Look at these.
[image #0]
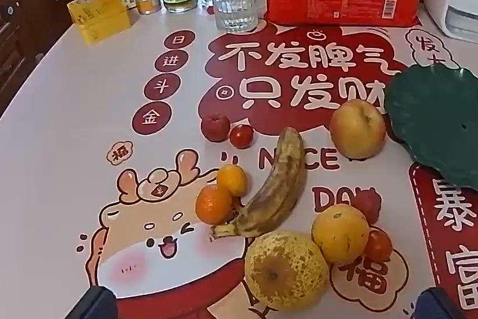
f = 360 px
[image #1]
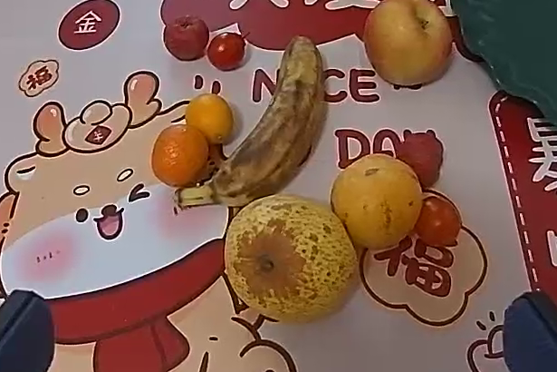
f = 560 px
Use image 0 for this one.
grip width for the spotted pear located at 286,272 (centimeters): 6.8
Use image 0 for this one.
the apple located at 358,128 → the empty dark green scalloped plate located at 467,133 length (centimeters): 18.1
